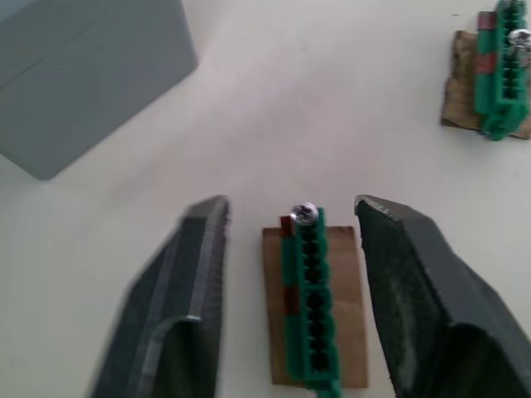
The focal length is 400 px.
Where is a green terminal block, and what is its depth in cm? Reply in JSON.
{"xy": [313, 354], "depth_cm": 10.7}
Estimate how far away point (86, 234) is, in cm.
14.3
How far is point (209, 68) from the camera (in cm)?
16.8
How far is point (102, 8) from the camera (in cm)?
11.8
